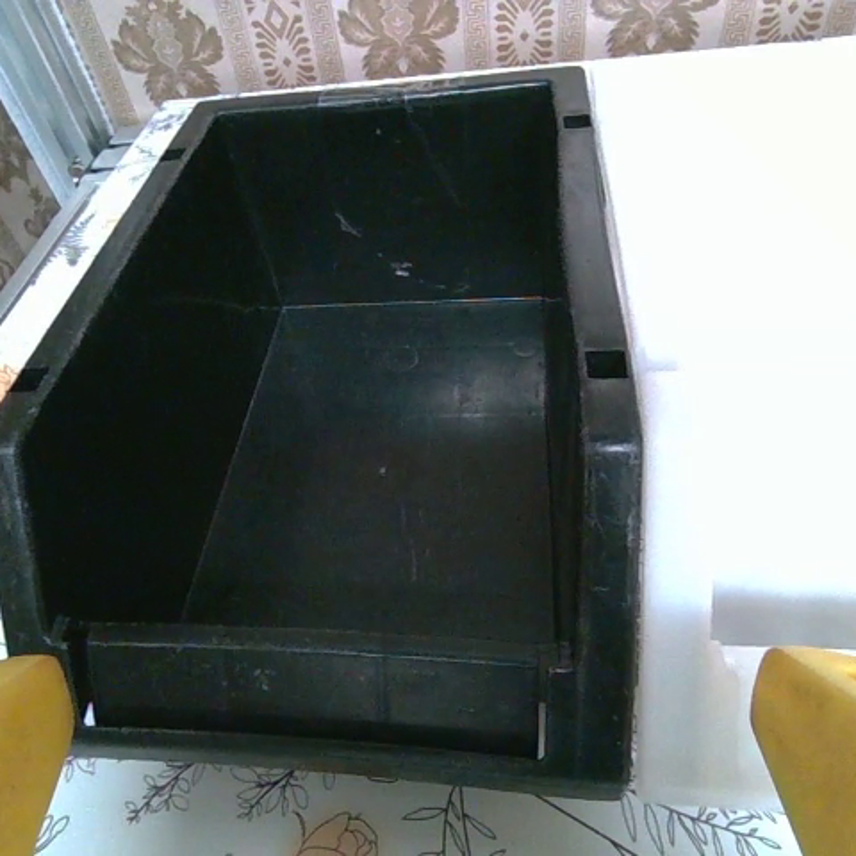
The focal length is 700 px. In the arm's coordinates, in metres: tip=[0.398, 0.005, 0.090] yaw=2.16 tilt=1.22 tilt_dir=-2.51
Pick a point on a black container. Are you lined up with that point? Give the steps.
Black container: pixel (311, 462)
Spot straight below the gripper: (441, 779)
Error right in the image ≈ -0.038 m
Error up in the image ≈ 0.103 m
Image right, in the arm's axes = (cos(yaw), sin(yaw)) = (cos(2.16), sin(2.16)) = (-0.556, 0.831)
Image up, in the arm's axes = (-sin(yaw), cos(yaw)) = (-0.831, -0.556)
Move = error right * image right + error up * image up = -0.038 * (-0.556, 0.831) + 0.103 * (-0.831, -0.556) = (-0.064, -0.089) m
Target = tip + move = (0.398, 0.005) + (-0.064, -0.089) = (0.334, -0.084) m
Distance to move = sqrt((-0.064)^2 + (-0.089)^2) = 0.110 m
Lined up (within 0.02 m)? 0.110 >= 0.02, so no
